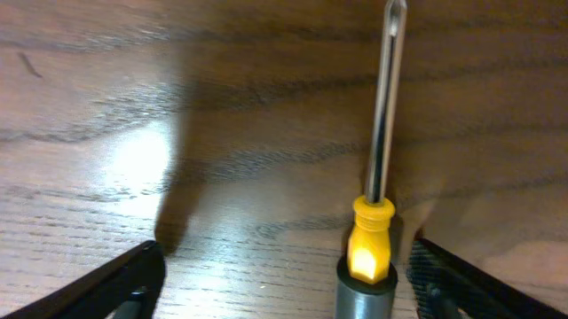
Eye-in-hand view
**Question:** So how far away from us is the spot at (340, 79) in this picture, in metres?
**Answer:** 0.072 m.

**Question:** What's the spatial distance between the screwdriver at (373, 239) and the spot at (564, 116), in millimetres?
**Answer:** 59 mm.

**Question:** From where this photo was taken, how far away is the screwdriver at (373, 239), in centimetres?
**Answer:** 8.1 cm.

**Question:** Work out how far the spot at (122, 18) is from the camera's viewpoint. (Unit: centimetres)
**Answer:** 6.8 cm.

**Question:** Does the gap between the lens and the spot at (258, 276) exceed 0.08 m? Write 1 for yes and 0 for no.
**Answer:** 1

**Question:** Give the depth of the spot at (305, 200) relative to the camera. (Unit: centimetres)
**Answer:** 8.8 cm.

